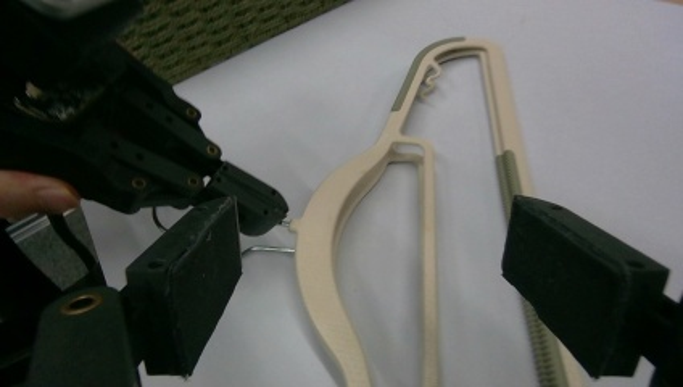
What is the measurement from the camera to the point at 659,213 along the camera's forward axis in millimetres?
187

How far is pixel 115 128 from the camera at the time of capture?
0.15 meters

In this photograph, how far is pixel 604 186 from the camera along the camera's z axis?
20.3 centimetres

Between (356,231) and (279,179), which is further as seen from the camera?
(279,179)

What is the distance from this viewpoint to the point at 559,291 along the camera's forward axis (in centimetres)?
8.0

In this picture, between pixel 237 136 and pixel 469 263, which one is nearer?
pixel 469 263

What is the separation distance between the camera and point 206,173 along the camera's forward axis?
0.576ft

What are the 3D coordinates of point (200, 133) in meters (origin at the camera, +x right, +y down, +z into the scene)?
(-0.070, -0.030, 0.175)

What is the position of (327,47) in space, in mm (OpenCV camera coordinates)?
(-13, -144, 347)

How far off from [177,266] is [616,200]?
0.744 ft

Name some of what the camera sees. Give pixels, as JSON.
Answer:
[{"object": "thin metal hook wire", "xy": [269, 249]}]

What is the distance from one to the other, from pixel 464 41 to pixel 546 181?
0.514 ft

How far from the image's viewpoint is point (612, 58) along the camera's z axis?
0.28 m

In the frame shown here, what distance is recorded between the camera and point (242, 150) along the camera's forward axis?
267mm

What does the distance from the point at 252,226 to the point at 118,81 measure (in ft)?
0.29

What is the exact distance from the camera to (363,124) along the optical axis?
266mm

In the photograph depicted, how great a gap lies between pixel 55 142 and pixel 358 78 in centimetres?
23.2

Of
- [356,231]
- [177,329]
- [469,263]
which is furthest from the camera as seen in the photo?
[356,231]
